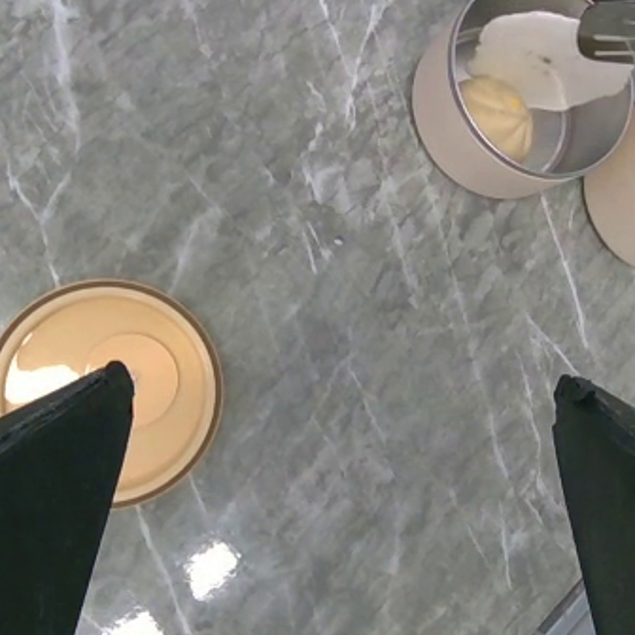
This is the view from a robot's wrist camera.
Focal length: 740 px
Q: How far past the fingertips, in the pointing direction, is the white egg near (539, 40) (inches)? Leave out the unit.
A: 10.8
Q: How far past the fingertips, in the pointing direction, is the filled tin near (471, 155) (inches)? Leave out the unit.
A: 9.5
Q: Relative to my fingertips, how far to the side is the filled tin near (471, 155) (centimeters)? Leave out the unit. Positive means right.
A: 5.9
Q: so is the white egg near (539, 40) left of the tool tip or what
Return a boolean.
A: false
